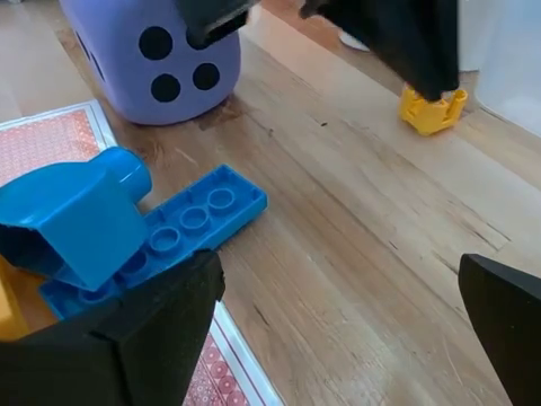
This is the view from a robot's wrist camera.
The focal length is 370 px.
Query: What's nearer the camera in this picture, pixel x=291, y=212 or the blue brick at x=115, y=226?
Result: the blue brick at x=115, y=226
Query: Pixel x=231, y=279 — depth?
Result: 6.5 in
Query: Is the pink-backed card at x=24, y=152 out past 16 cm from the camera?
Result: yes
